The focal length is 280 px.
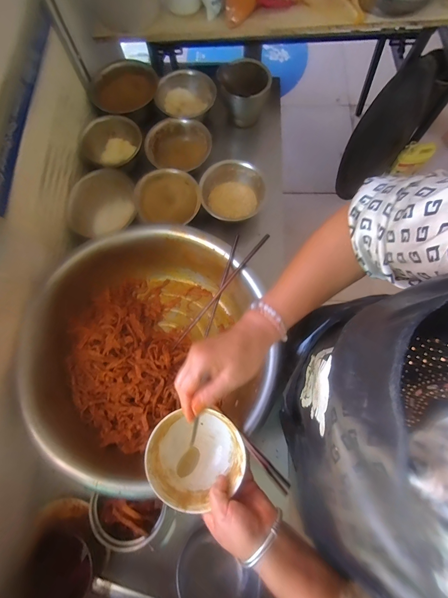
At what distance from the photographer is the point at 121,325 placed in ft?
2.302

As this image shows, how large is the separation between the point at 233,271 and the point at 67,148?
53.1 cm

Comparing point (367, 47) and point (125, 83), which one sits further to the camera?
point (367, 47)

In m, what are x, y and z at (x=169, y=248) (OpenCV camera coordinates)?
(-0.136, -0.127, 0.709)

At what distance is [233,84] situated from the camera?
76.0 centimetres

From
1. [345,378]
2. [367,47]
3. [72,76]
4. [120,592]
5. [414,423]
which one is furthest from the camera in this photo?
[367,47]

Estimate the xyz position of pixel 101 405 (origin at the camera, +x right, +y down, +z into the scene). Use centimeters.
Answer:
(-29.4, 25.5, 67.9)

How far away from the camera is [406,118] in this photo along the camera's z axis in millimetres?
1312

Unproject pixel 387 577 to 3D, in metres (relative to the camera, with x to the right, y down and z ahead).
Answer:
(0.116, 0.196, 0.200)

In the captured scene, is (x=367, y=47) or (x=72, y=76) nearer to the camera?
(x=72, y=76)

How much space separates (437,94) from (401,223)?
185.9 cm

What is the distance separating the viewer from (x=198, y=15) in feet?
2.984

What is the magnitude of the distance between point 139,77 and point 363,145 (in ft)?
3.322

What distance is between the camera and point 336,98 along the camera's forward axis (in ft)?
6.467

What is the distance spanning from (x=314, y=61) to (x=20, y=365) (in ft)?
7.269

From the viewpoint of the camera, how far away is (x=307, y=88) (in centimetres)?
190.6

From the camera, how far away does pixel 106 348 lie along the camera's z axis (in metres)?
0.673

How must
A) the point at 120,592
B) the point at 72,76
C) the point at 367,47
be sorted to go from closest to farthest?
the point at 120,592 → the point at 72,76 → the point at 367,47

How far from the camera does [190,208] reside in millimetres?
823

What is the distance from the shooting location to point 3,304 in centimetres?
58.2

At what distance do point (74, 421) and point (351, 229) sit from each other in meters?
0.673

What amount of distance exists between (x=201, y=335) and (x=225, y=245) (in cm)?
26.3

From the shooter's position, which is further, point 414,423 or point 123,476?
point 123,476
